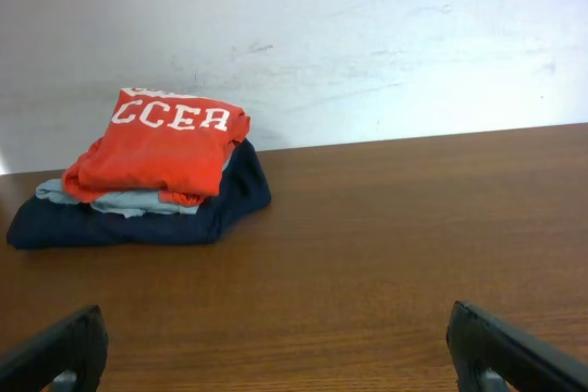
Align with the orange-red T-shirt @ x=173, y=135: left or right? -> I'd say left.
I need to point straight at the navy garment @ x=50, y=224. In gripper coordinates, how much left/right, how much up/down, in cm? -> Aligning the claw with the navy garment @ x=50, y=224 in the gripper's frame takes 26.8 cm to the left and 13.8 cm down.
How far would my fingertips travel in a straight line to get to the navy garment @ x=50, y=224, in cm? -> About 41.3 cm straight-line.
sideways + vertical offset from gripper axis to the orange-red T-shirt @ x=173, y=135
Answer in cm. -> Shift 12.7 cm to the left and 4.8 cm down.
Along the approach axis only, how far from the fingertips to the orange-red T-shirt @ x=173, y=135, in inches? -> The orange-red T-shirt @ x=173, y=135: 13.4 in.
